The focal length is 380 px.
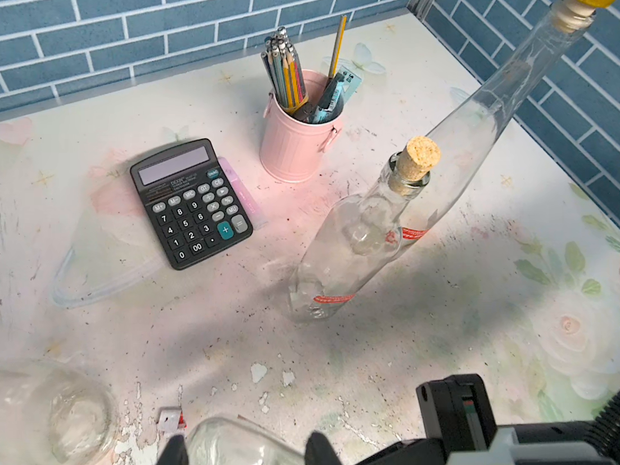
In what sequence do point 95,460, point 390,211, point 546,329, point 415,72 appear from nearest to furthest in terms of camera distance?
point 390,211 < point 95,460 < point 546,329 < point 415,72

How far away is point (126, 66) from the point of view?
0.560 m

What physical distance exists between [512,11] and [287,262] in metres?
0.602

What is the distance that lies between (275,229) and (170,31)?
1.119ft

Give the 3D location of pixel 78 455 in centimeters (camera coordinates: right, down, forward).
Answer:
(-23.3, 21.0, 34.9)

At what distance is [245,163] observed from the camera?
0.557m

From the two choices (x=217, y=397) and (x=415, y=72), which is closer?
(x=217, y=397)

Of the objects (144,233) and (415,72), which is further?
(415,72)

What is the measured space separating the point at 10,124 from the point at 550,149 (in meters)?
0.910

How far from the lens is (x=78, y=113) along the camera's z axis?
1.691ft

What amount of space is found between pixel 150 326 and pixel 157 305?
0.079 feet

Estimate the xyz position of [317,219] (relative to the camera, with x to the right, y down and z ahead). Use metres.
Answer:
(0.006, -0.017, 0.548)

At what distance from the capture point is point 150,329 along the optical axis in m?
0.420

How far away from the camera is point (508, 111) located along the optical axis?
34.1cm

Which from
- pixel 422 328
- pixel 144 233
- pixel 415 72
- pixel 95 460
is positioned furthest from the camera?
pixel 415 72

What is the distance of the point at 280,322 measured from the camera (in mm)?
468

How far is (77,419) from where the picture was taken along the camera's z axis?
0.361m

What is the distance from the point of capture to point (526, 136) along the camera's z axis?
752 millimetres

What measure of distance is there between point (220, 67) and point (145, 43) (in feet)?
0.428

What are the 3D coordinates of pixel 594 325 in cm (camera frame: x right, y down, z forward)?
(38.7, 12.0, 60.4)

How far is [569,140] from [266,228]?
57.4cm

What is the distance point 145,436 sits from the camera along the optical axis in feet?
1.230
